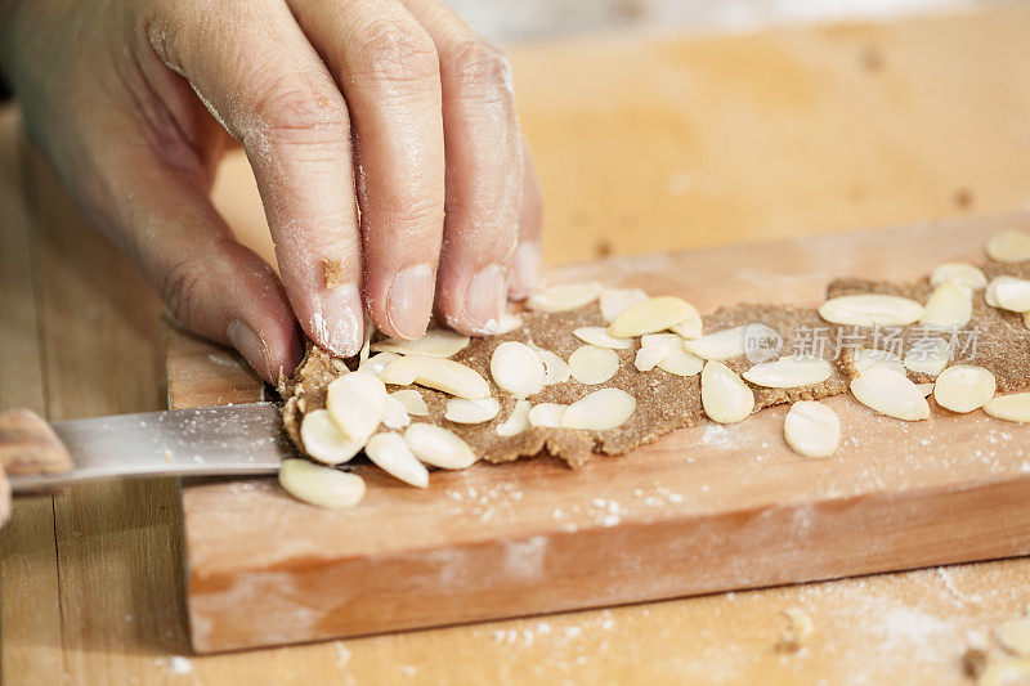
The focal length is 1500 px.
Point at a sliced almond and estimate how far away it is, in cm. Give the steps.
Location: (870, 310)
Edges: (819, 309), (922, 310)
Size in the image = √((922 − 819)² + (310 − 309)²) = 103 px
True size ≈ 2.2 cm
Depth = focal length × true size / size in the image = 1500 × 2.2 / 103 = 32.0 cm
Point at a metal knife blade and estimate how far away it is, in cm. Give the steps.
Location: (170, 444)
Edges: (10, 478), (283, 434)
Size in the image = √((283 − 10)² + (478 − 434)²) = 277 px
True size ≈ 5.1 cm
Depth = focal length × true size / size in the image = 1500 × 5.1 / 277 = 27.6 cm
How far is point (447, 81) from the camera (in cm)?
30.3
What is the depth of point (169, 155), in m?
0.335
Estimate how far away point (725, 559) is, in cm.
28.0
